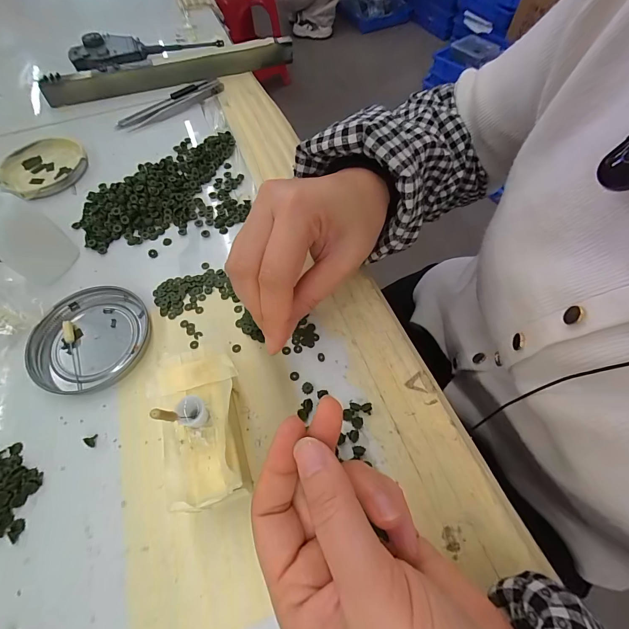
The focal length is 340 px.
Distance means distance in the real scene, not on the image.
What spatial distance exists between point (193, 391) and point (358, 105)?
2.41m

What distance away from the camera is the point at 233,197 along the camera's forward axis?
30.2cm

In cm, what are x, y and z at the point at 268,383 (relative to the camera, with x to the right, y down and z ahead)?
(-3.1, 4.4, 21.9)

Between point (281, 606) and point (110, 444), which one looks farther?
point (110, 444)

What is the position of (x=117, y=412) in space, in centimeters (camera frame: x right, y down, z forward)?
(-12.5, 6.1, 20.8)

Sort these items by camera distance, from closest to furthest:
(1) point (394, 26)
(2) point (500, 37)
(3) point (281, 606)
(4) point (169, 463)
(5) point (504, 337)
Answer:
1. (3) point (281, 606)
2. (4) point (169, 463)
3. (5) point (504, 337)
4. (2) point (500, 37)
5. (1) point (394, 26)

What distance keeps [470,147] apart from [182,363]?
292 mm

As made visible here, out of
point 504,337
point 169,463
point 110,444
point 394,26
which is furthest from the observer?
point 394,26

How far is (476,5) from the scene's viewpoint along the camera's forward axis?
5.915 ft

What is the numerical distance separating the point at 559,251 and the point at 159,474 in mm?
262

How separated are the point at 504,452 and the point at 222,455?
0.25m

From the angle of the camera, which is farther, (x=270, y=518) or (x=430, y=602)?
(x=270, y=518)

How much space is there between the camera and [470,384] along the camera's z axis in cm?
32.9

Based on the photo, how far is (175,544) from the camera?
0.18m

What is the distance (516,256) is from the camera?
219mm

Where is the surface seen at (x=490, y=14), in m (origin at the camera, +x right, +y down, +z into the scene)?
(0.956, -1.646, 1.829)

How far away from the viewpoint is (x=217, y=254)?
27.1 centimetres

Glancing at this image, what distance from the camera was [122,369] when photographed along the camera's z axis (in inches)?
8.69

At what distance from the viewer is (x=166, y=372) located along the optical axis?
0.19 metres

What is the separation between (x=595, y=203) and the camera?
183 mm

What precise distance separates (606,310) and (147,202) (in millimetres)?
323

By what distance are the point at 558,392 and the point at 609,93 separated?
160 mm
